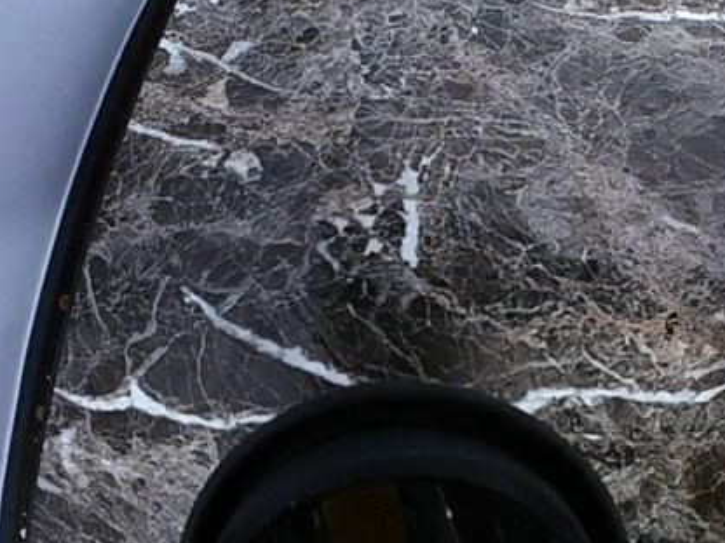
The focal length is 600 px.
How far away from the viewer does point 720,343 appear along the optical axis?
0.205 metres

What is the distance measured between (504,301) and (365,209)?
2.51 inches

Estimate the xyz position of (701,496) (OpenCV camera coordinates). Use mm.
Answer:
(130, 88, 194)

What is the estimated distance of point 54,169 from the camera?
24.9 centimetres

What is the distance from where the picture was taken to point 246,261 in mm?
231

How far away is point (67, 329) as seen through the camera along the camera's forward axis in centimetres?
23.3

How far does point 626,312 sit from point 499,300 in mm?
50

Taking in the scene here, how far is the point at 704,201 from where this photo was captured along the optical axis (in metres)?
0.217

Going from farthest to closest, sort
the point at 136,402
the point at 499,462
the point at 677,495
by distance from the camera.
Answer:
the point at 136,402, the point at 677,495, the point at 499,462

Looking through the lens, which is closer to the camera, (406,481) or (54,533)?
(406,481)

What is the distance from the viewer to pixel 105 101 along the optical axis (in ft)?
0.849

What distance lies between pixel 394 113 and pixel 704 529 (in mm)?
209

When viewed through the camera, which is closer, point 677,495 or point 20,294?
point 677,495

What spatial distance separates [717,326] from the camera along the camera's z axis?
0.207 meters

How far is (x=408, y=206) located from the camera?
0.750 feet

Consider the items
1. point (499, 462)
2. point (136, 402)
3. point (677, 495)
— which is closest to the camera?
point (499, 462)

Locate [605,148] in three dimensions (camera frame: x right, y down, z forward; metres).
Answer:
(0.098, -0.050, 0.226)

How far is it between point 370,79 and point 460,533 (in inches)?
7.67

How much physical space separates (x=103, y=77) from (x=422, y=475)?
0.843 feet

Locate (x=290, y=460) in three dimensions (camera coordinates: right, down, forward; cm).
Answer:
(-1.2, 3.2, 9.7)

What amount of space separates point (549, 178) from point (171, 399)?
17.2 cm

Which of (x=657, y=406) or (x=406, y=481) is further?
(x=657, y=406)

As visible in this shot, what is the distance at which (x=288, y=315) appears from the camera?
0.737 ft
